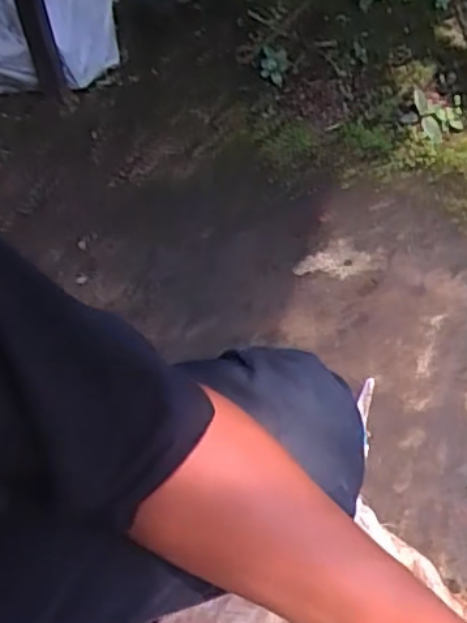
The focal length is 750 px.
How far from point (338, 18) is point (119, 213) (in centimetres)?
56.0

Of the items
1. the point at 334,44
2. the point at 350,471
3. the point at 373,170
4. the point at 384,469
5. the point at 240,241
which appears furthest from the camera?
the point at 334,44

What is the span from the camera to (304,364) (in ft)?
1.637

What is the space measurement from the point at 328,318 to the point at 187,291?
19.3cm

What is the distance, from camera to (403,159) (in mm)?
1157

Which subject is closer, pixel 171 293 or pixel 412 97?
pixel 171 293

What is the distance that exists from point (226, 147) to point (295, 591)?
0.894 meters

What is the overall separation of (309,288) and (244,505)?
2.227 feet

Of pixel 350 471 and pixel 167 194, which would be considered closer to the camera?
pixel 350 471

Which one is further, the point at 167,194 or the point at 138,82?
the point at 138,82

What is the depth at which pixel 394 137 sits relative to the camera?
1.177m

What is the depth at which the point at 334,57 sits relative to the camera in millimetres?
1267

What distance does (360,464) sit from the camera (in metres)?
0.466

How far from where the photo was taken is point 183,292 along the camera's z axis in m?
0.982

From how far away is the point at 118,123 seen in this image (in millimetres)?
1191

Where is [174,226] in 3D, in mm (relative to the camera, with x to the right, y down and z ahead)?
(-79, -116, 1059)

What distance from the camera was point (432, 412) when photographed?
0.955 metres

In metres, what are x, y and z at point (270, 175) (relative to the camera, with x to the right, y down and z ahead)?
(0.059, -0.205, 1.147)

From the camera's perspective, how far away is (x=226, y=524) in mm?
381

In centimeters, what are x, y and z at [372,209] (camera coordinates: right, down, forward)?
(21.1, -15.3, 111.9)

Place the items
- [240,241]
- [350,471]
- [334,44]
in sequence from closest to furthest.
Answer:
1. [350,471]
2. [240,241]
3. [334,44]

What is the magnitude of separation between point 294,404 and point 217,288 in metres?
0.520

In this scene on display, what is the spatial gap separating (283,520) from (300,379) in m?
0.128
